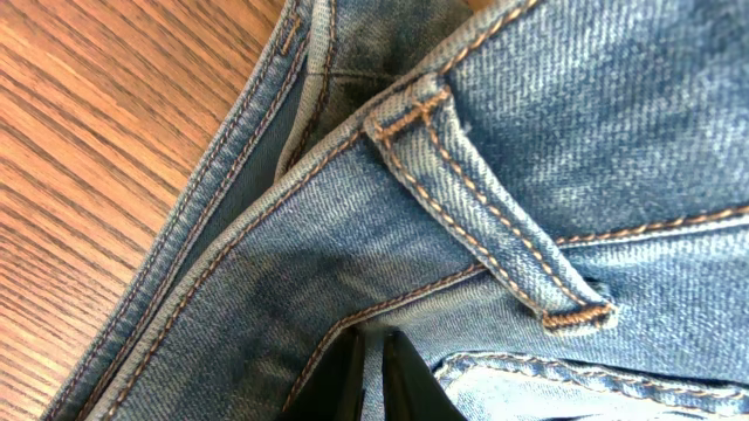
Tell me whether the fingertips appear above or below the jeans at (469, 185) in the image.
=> below
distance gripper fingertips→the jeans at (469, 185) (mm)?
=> 48
